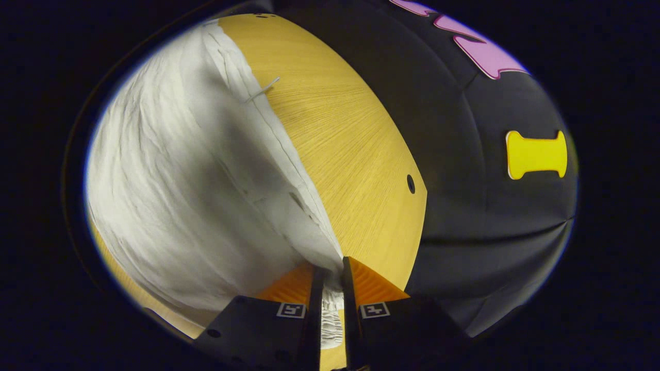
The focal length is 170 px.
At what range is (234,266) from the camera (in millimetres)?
97

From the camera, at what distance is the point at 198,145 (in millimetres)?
101

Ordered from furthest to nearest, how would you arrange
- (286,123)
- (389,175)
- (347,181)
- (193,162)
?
(389,175), (347,181), (286,123), (193,162)

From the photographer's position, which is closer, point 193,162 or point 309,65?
point 193,162

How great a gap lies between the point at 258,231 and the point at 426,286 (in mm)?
684

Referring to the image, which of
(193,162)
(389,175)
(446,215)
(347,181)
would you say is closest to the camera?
(193,162)

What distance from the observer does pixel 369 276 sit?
104 millimetres

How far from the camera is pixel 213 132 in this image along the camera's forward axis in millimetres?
109

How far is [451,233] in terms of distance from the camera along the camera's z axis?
1.771 ft

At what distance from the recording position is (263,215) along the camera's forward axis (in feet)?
0.42

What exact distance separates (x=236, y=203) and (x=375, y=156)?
257 millimetres

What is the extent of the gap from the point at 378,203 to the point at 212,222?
24.2 centimetres

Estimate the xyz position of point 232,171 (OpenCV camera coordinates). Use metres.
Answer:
(-0.081, -0.017, 0.119)

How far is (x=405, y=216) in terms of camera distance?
0.34 meters

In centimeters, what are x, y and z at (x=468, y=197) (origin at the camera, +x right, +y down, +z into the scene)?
(47.0, 2.8, 42.0)

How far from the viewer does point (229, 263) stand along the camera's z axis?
3.79 inches

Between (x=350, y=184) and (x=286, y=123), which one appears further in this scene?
(x=350, y=184)

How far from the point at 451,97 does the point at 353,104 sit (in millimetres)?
264

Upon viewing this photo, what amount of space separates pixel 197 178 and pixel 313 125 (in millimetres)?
164

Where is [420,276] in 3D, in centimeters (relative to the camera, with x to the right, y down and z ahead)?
(35.6, 39.1, 49.9)

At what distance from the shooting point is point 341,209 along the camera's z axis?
0.21 metres

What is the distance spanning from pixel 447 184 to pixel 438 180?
0.04 meters
